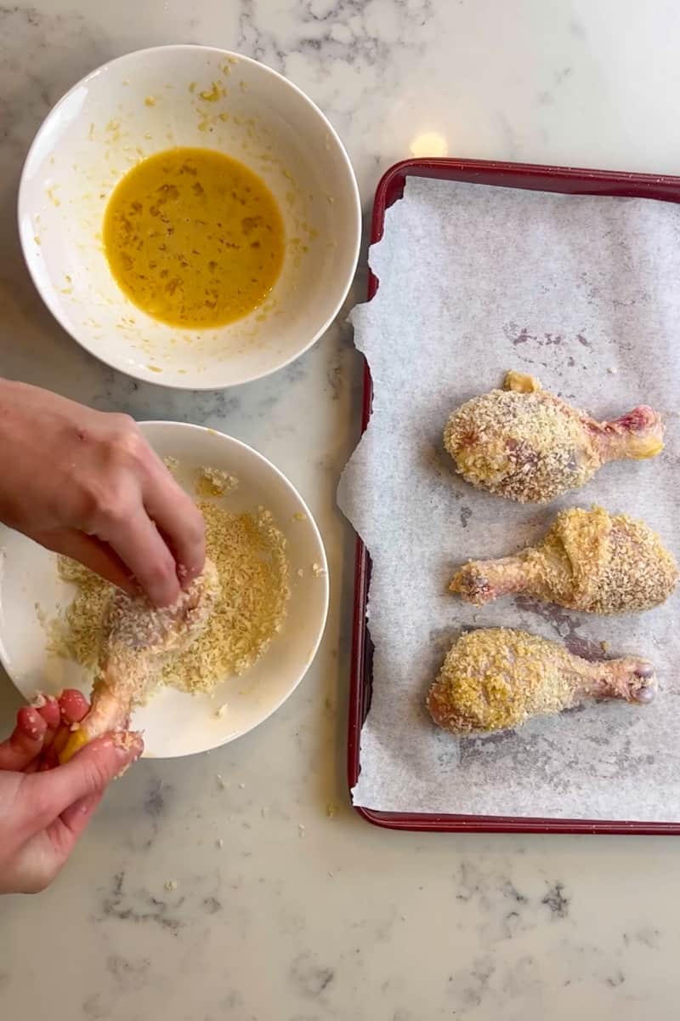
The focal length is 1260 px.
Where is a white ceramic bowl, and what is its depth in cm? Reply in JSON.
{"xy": [150, 128], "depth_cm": 72.4}
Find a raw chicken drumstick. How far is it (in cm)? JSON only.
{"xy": [525, 681], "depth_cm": 71.7}
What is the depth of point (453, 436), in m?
0.730
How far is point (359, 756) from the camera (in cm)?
72.1
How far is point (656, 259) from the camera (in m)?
0.773
